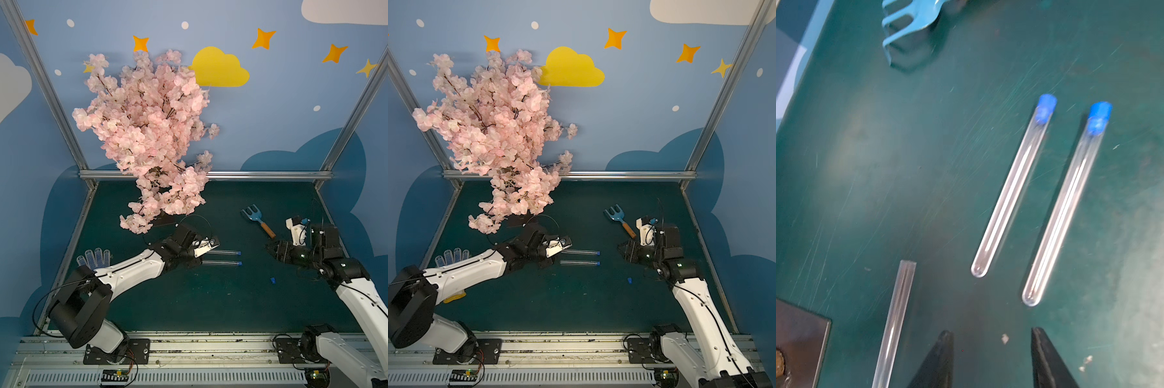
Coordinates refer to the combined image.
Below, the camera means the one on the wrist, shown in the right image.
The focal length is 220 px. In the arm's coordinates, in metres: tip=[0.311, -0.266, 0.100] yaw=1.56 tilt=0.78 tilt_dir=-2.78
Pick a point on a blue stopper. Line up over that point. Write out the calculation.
Blue stopper: pixel (1046, 107)
Spot straight below the gripper: (1026, 304)
Error right in the image ≈ 0.026 m
Error up in the image ≈ 0.155 m
Image right, in the arm's axes = (cos(yaw), sin(yaw)) = (cos(1.56), sin(1.56)) = (0.011, 1.000)
Image up, in the arm's axes = (-sin(yaw), cos(yaw)) = (-1.000, 0.011)
Move = error right × image right + error up × image up = 0.026 × (0.011, 1.000) + 0.155 × (-1.000, 0.011) = (-0.155, 0.028) m
Target = tip + move = (0.311, -0.266) + (-0.155, 0.028) = (0.156, -0.238) m
Length of the move = √((-0.155)² + 0.028²) = 0.158 m
Lined up already (within 0.02 m)? 0.158 ≥ 0.02, so no
